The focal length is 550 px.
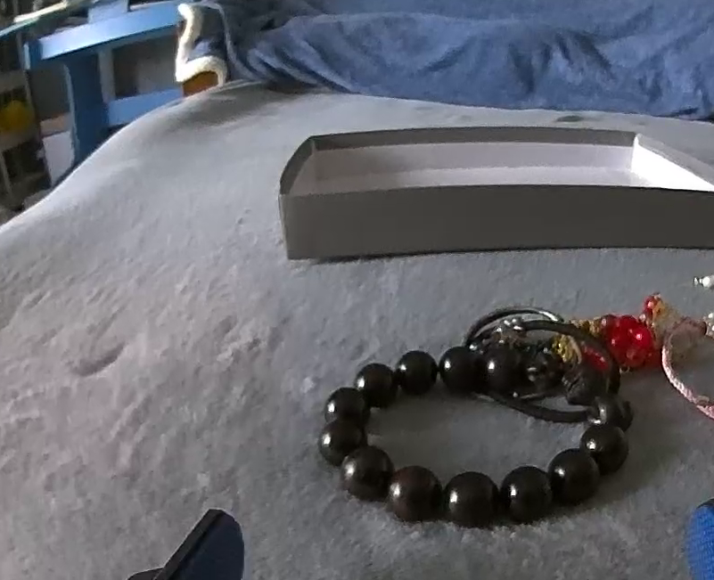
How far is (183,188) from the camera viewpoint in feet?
1.533

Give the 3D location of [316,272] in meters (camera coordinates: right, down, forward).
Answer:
(-0.021, -0.009, 0.285)

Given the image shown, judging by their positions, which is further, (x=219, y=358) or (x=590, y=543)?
(x=219, y=358)

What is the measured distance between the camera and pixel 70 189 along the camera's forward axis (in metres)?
0.505

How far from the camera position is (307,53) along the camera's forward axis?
1.062m

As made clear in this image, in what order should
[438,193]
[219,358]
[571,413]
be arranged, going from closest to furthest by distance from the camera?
1. [571,413]
2. [219,358]
3. [438,193]

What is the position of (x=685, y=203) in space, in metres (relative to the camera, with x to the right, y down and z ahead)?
(0.182, -0.054, 0.269)

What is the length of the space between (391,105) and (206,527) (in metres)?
0.896

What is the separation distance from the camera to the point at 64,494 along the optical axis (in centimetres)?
14.8

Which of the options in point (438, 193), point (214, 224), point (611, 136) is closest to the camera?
point (438, 193)

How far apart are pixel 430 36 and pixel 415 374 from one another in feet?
3.433

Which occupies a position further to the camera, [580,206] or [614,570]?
[580,206]

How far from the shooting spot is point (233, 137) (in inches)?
26.62

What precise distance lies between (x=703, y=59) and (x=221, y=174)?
95.8cm

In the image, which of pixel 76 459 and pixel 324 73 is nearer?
pixel 76 459

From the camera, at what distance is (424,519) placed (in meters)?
0.131

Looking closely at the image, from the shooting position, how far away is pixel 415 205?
277 mm

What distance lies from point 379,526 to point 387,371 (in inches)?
2.32

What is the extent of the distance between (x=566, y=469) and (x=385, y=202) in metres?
0.177

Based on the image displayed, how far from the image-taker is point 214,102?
0.853m

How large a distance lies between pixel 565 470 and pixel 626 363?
6.2cm

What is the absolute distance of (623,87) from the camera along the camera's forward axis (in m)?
0.952

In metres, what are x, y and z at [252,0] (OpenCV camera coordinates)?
(-0.284, -0.712, 1.209)
